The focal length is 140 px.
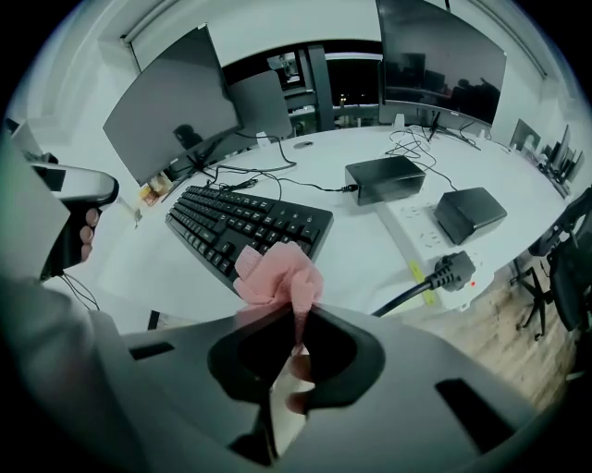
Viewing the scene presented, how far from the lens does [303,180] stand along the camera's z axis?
277mm

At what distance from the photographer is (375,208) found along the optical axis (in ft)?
0.63

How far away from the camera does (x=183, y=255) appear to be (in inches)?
8.73

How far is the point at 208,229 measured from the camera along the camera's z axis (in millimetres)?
212

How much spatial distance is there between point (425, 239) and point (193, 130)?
0.61 metres

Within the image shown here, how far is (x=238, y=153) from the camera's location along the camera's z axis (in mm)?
518

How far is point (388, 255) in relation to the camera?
146 mm

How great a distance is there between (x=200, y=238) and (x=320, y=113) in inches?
32.76

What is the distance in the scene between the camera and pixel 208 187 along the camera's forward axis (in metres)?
0.36

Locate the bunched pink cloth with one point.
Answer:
[275,272]

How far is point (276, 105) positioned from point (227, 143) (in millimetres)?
237

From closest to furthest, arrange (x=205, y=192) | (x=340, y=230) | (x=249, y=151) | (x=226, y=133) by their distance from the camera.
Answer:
(x=340, y=230), (x=205, y=192), (x=226, y=133), (x=249, y=151)

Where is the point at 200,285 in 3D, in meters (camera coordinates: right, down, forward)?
(-0.145, 0.074, 0.176)

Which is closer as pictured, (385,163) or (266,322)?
(266,322)

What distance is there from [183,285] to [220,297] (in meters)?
0.09

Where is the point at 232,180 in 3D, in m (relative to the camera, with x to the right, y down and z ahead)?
(-0.186, -0.154, 0.361)

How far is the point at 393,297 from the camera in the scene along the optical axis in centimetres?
11.8

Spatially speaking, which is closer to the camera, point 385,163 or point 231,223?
point 385,163
